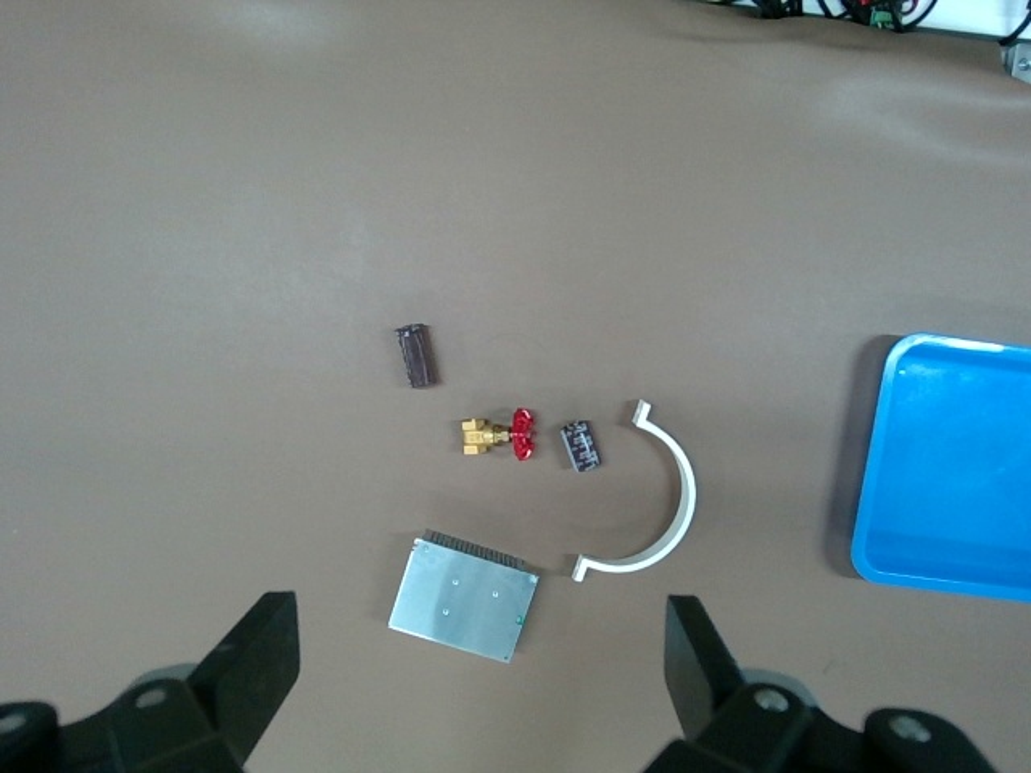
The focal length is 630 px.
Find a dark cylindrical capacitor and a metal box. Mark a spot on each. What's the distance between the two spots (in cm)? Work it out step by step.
Dark cylindrical capacitor: at (413, 337), depth ≈ 62.0 cm
Metal box: at (467, 595), depth ≈ 62.8 cm
Gap across the image ≈ 26.4 cm
Depth gap = 62.8 - 62.0 = 0.8 cm
Straight-line distance = sqrt(gap across the image^2 + depth gap^2) = sqrt(26.4^2 + 0.8^2) = 26.4 cm
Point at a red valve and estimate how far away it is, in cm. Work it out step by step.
Pixel: (521, 419)
Edge pixels: (522, 408), (522, 459)
Apparent size = 459 - 408 = 51 px
Actual size ≈ 5.1 cm
Distance = focal length * actual size / apparent size = 630 * 5.1 / 51 = 63.0 cm
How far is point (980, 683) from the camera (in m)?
0.691
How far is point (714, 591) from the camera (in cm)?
67.4
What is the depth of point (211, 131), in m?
0.621
